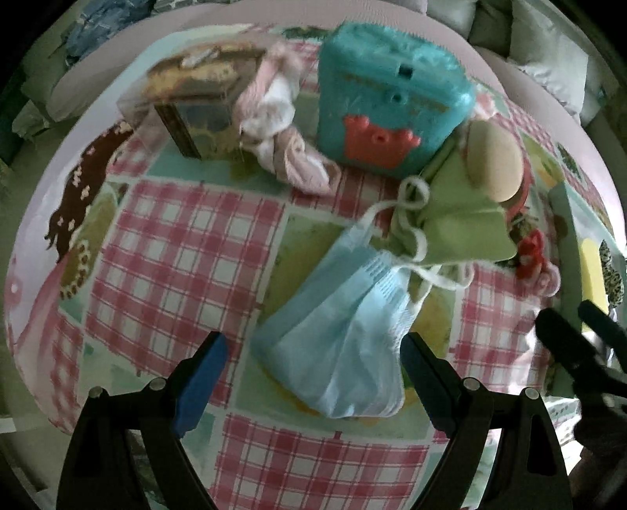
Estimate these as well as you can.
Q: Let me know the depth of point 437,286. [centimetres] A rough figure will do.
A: 13 cm.
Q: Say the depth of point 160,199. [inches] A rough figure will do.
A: 5 in or so.
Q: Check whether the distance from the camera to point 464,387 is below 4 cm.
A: No
